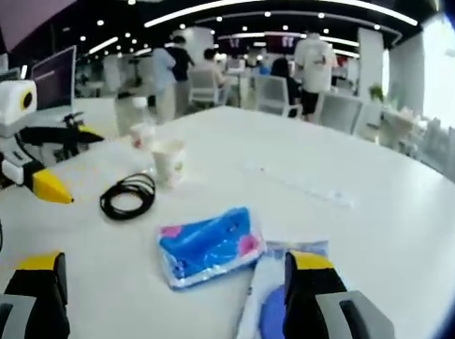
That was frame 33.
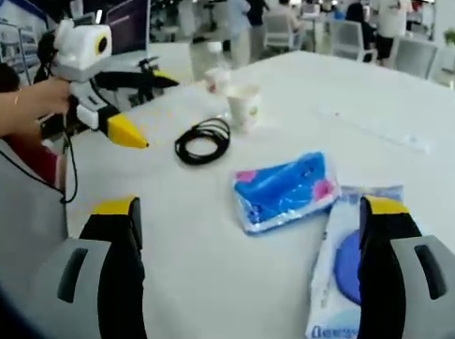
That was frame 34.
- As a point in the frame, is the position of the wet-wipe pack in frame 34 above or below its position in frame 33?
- Above
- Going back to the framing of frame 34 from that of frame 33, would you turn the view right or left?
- Left
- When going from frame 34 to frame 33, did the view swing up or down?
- Up
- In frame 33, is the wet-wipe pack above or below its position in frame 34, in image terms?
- Below
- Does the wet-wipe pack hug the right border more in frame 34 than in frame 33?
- Yes
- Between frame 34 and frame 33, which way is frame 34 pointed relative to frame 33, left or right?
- Left
